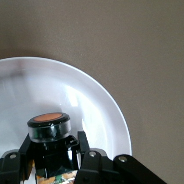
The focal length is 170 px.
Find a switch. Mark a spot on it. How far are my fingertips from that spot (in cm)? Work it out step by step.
Where the fingertips would meet: pixel (56, 141), depth ≈ 16.4 cm
Switch: pixel (49, 127), depth ≈ 12.3 cm
Forward = object depth - fingertip depth = 12.3 - 16.4 = -4.1 cm
Right of the fingertips ≈ -0.2 cm
Down from the fingertips ≈ -2.5 cm
Straight-line distance = √(forward² + right² + down²) = √((-4.1)² + (-0.2)² + (-2.5)²) = 4.8 cm
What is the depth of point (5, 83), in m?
0.14
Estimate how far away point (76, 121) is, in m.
0.15
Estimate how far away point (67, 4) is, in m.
0.15
